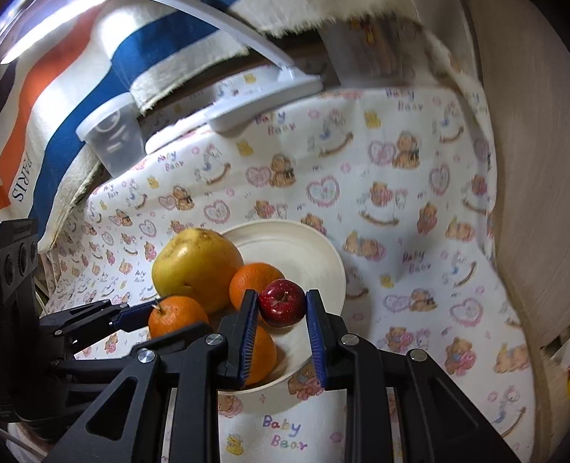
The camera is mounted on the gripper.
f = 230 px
The picture puts the point at 405,190 at a depth of 7.9 inches.
The range from the camera to the point at 413,200 is 7.8 inches.
The distance between the lens and the point at 143,203 is 10.8 inches.
